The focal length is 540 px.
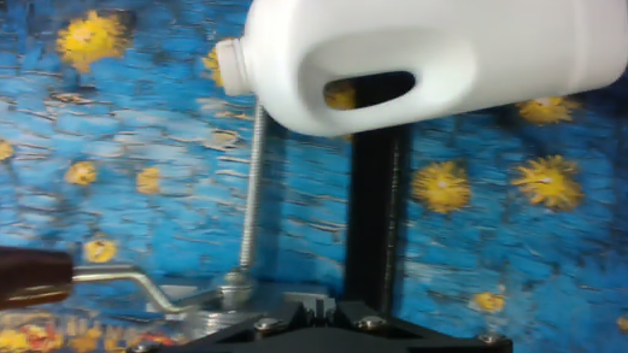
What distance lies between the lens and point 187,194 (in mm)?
484

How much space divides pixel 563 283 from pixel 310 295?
22.2cm

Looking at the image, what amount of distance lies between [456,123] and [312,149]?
12.9cm

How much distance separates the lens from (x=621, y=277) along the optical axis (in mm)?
475

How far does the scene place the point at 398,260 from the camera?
18.83 inches

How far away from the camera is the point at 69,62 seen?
1.583 ft

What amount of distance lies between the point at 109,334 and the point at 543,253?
0.38m

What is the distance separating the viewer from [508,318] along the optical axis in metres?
0.48

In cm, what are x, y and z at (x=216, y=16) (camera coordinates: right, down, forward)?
(-8.6, -14.1, 47.9)

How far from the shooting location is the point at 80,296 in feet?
1.59

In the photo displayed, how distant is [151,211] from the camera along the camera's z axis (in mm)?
485

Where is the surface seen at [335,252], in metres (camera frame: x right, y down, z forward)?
(0.019, 0.067, 0.480)

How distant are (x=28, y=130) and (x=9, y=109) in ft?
0.08

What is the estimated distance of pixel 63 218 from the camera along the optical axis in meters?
0.49

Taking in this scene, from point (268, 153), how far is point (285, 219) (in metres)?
0.06

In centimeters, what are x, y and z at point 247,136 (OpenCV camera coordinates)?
(-5.8, -3.5, 48.1)

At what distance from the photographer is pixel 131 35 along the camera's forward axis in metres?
0.48

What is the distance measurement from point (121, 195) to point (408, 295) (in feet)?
0.87

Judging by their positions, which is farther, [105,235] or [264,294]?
[105,235]

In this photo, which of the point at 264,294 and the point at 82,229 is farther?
the point at 82,229
